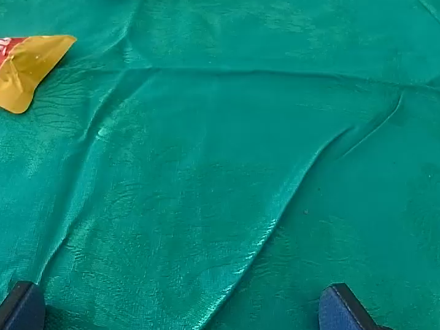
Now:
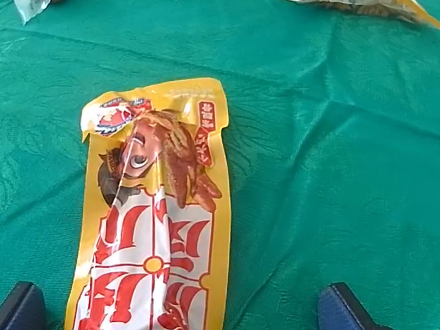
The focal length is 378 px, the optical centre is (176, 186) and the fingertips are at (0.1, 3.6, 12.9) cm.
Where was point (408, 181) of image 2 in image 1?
[208, 122]
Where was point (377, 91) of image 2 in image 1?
[180, 48]
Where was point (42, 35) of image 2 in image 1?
out of view
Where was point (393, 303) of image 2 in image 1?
[196, 242]
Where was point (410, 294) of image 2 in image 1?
[217, 229]
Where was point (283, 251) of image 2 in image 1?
[74, 216]
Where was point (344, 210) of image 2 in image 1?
[135, 165]
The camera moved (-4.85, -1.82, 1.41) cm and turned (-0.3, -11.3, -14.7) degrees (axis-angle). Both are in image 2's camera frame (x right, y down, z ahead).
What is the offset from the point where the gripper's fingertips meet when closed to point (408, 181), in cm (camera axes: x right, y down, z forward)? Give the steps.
In image 1: (208, 122)
Lens distortion: too large to triangulate
Depth by eye ≈ 14.2 cm
Right of the camera ≈ 10.0 cm
Down from the camera ≈ -0.2 cm
From the fingertips = (right, down, depth) - fingertips = (10.0, -0.2, 14.2) - (0.1, 3.6, 12.9) = (9.9, -3.8, 1.3) cm
Is that point where the fingertips would close? no
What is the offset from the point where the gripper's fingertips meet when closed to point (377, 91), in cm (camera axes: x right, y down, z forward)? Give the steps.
In image 1: (180, 48)
Lens distortion: too large to triangulate
Depth by eye ≈ 17.9 cm
Right of the camera ≈ 10.8 cm
Down from the camera ≈ -5.1 cm
From the fingertips = (right, down, depth) - fingertips = (10.8, -5.1, 17.9) - (0.1, 3.6, 12.9) = (10.7, -8.7, 5.0) cm
Is that point where the fingertips would close? no
